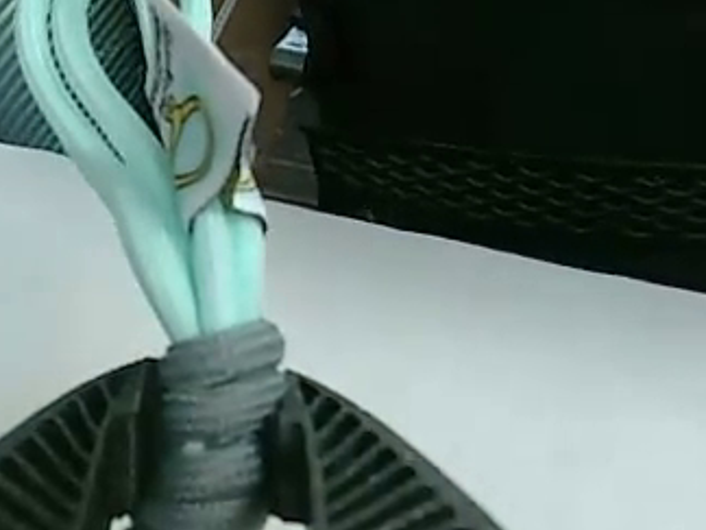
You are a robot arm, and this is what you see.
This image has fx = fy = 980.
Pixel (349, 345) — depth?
42.5 cm or so.

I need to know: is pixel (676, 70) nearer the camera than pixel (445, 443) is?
No

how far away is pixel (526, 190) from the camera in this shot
Estimated at 60.6 cm.

